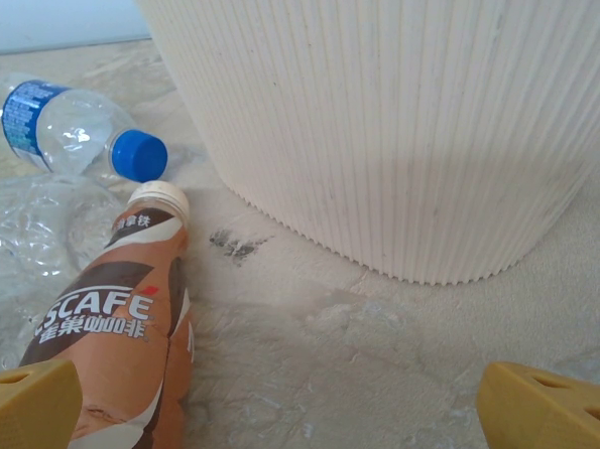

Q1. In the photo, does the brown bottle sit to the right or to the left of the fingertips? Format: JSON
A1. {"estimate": "left"}

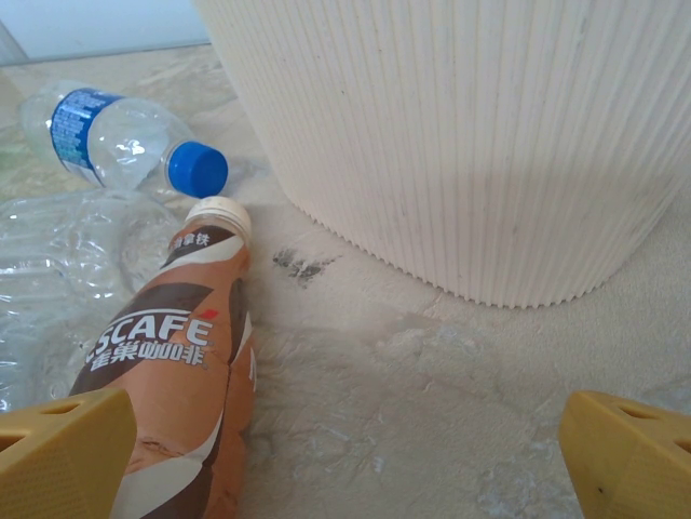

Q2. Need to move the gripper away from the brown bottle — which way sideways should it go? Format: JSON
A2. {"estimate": "right"}

